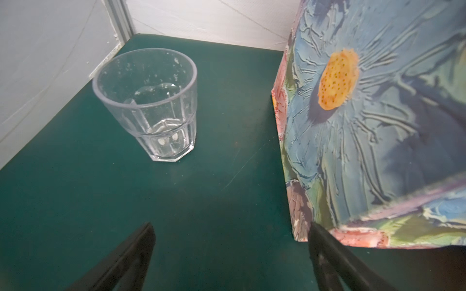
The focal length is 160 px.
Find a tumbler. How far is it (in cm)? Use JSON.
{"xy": [148, 108], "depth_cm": 12.5}
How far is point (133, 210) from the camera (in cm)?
15.9
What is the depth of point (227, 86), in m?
0.283
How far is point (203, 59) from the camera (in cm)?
32.9
